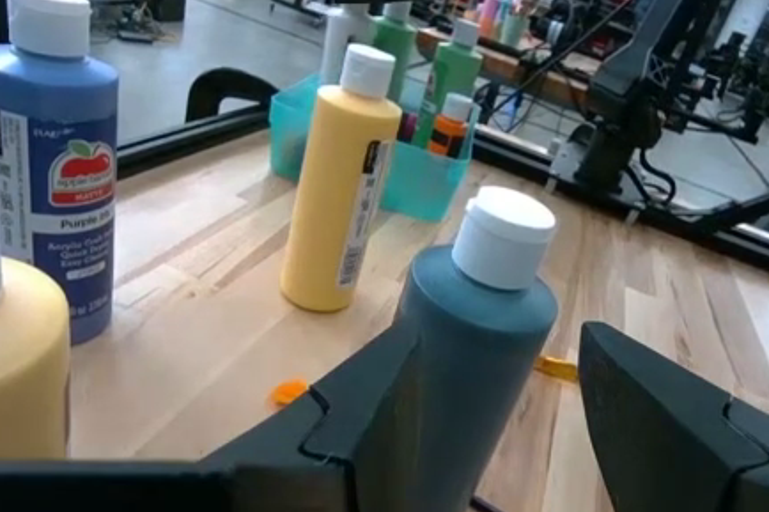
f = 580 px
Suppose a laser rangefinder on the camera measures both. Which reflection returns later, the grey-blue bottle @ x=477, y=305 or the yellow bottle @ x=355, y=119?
the yellow bottle

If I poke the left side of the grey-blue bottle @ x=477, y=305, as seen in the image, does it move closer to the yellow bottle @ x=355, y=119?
no

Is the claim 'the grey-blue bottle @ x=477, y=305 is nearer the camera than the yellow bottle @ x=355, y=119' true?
yes

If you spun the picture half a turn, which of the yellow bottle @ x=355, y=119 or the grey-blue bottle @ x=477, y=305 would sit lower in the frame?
the yellow bottle

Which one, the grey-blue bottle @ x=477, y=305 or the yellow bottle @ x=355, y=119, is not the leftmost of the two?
the grey-blue bottle

